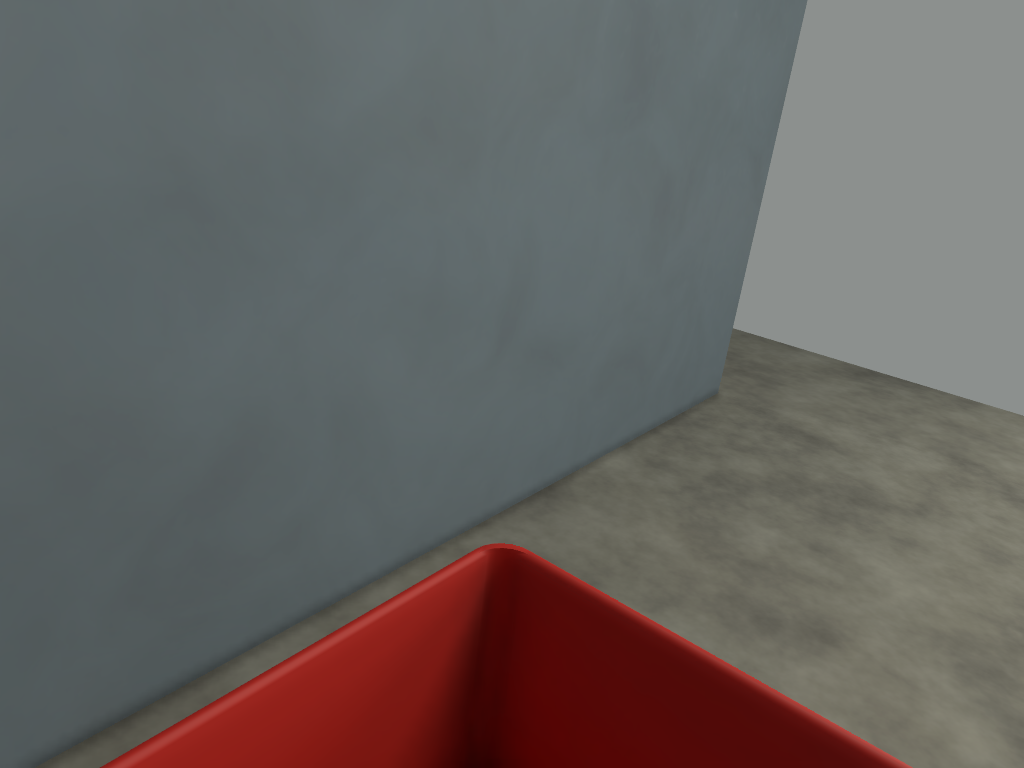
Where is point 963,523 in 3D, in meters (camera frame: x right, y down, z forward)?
(1.483, 0.458, 2.526)

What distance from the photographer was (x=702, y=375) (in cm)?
317.1

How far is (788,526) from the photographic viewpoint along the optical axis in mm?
2388

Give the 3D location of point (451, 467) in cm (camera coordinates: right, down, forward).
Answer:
(-15.9, 21.9, 202.2)

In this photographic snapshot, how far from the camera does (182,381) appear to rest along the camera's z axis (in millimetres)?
1330

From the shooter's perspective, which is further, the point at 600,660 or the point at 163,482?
the point at 163,482

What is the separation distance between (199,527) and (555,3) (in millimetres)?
1365

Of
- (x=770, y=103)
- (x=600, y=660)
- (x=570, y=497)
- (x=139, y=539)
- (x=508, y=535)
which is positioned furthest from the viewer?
(x=770, y=103)

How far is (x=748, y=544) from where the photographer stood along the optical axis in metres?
2.268

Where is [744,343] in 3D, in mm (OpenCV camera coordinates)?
(1236, -215, 4088)

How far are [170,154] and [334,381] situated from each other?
565 mm

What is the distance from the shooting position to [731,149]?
2699 mm

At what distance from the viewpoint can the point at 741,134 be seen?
272.3 centimetres

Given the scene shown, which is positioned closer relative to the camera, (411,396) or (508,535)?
(411,396)

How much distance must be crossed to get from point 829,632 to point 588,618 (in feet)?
5.860

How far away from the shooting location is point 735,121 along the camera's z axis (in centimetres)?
265.3

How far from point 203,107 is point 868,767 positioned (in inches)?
48.76

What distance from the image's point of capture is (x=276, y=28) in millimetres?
1255

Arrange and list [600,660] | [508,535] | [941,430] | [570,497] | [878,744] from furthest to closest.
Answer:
[941,430], [570,497], [508,535], [878,744], [600,660]

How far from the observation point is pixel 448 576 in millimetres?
393

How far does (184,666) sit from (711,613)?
1.232m

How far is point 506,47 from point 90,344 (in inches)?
41.31
